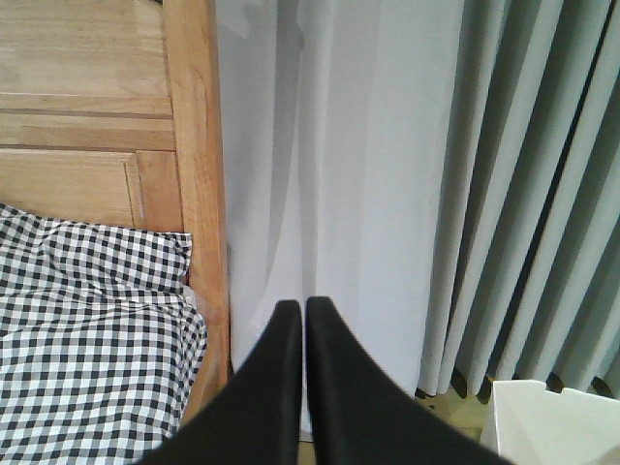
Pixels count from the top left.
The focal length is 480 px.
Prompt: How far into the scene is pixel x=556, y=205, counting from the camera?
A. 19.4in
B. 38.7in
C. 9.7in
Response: B. 38.7in

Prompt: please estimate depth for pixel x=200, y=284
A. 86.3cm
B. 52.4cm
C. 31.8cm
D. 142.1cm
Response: A. 86.3cm

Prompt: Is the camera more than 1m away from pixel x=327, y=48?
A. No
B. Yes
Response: A. No

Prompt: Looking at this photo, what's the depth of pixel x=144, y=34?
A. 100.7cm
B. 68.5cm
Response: B. 68.5cm

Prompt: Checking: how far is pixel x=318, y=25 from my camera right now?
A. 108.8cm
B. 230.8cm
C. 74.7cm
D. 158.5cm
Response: C. 74.7cm

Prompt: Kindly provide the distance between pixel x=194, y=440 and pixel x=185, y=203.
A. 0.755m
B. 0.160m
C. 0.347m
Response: A. 0.755m

